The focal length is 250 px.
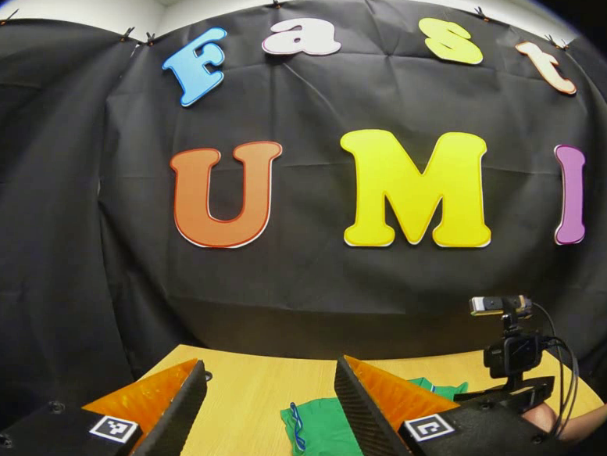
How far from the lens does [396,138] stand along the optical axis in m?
0.49

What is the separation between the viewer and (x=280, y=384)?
1.454ft

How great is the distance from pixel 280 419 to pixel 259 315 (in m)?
0.28

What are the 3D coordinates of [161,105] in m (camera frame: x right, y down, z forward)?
(-0.359, -0.384, 0.516)

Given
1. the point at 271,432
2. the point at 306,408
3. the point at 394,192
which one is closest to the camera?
the point at 271,432

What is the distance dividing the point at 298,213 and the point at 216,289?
27.1 centimetres

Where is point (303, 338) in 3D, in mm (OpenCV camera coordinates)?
(7, 295, 542)

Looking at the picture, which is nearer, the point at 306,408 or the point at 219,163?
the point at 306,408

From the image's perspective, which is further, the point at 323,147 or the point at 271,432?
the point at 323,147

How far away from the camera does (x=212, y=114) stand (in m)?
0.52

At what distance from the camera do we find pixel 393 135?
48.7 cm

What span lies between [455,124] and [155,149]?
732 millimetres

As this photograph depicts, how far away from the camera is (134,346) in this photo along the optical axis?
1.710 ft

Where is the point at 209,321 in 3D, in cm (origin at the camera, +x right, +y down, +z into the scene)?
(-23.0, 26.5, 55.0)

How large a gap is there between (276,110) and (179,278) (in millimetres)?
506

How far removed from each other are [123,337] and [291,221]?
23.83 inches

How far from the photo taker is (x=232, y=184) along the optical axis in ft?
1.71

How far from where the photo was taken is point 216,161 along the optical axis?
52.0 cm

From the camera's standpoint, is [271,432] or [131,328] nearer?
[271,432]

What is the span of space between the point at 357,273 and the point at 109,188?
0.66 meters

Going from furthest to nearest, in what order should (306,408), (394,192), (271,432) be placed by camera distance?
(394,192), (306,408), (271,432)

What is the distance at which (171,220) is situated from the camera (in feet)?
1.76

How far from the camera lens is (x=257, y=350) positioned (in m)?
0.55
